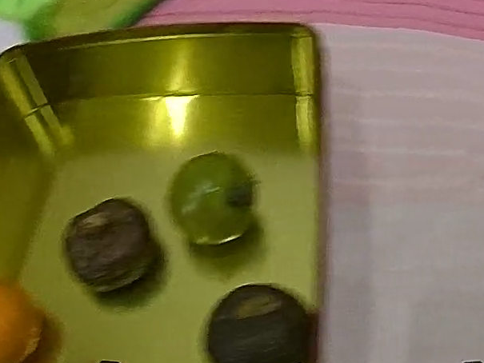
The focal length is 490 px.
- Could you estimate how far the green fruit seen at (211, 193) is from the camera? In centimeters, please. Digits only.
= 19.0
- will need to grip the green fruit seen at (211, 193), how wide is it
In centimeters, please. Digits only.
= 3.4
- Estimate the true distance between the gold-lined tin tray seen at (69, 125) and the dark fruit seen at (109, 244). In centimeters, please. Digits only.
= 10.3
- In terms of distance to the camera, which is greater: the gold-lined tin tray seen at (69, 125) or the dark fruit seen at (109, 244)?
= gold-lined tin tray
